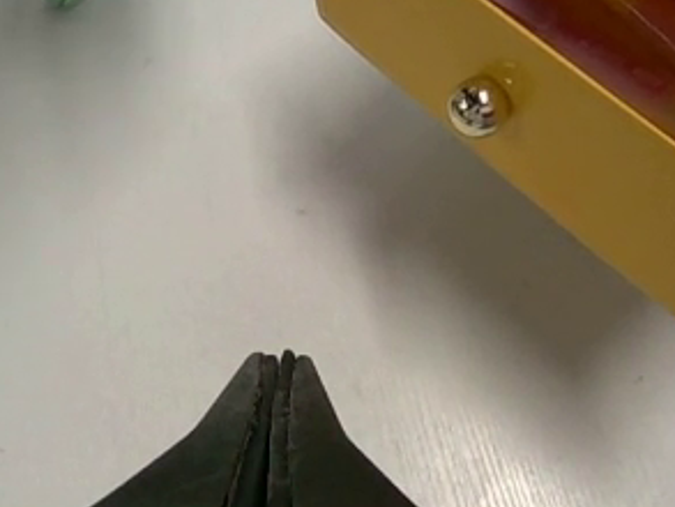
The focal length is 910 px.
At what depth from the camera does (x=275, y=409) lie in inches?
4.67

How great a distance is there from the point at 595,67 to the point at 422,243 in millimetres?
132

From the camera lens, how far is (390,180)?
1.611 ft

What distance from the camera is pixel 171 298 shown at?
46.2 cm

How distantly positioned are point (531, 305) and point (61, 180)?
263 millimetres

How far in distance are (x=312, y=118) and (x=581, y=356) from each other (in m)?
0.198

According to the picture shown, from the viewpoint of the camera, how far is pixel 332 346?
1.461ft

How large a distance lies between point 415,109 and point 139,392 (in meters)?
0.219

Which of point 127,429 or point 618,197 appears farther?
point 127,429

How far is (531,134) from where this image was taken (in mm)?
339

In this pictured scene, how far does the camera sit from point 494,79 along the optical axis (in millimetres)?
338

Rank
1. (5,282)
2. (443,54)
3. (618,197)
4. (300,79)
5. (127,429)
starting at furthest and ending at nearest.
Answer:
(300,79) > (5,282) > (127,429) > (443,54) > (618,197)

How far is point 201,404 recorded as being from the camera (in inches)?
17.04

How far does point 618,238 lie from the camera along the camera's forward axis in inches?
13.22

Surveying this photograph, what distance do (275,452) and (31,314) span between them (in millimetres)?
390

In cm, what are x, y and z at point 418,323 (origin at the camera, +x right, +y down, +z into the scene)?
(4.0, 3.5, 44.9)

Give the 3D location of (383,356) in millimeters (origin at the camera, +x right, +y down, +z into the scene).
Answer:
(22, 50, 442)

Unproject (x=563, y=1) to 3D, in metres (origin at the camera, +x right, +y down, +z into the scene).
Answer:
(0.101, -0.112, 0.407)

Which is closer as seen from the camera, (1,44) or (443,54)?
(443,54)

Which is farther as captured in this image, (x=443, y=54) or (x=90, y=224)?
(x=90, y=224)

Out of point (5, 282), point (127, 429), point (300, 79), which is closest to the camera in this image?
point (127, 429)

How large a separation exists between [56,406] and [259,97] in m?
0.207

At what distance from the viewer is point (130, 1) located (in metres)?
0.564
